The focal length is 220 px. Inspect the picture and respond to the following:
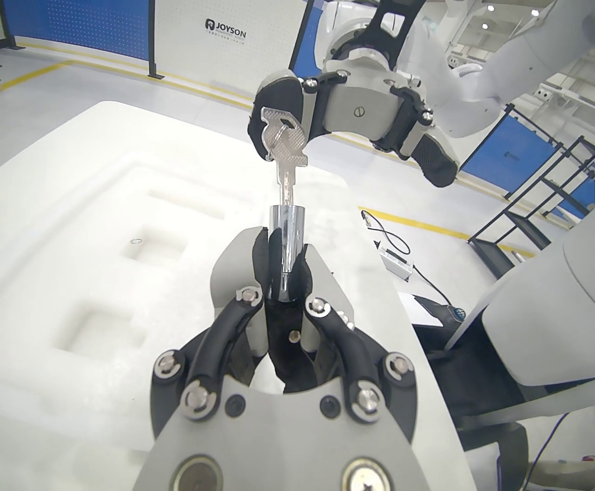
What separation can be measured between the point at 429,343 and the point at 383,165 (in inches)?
108.07

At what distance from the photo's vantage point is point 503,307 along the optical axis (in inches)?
14.53

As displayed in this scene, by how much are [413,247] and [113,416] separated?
78.04 inches

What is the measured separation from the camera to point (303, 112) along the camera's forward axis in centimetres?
17.1

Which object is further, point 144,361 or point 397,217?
point 397,217

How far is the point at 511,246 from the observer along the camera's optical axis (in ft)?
7.77

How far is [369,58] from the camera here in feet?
0.57

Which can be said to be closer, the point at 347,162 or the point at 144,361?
the point at 144,361

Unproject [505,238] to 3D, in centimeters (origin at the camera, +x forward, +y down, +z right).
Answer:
(247.1, -13.7, 260.8)

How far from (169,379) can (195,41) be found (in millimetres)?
3265

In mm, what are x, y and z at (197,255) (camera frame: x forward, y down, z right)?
(239, 6, -94)

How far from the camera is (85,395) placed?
13.1 centimetres

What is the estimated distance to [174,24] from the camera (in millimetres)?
2093

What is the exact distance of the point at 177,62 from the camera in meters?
2.39

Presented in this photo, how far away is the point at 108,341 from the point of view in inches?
6.36

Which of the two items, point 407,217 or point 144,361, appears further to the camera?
point 407,217

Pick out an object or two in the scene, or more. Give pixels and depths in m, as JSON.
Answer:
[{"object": "chrome lock cylinder", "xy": [286, 242], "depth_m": 0.116}, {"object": "silver key", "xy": [283, 148], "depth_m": 0.122}]

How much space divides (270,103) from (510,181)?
5.00 metres
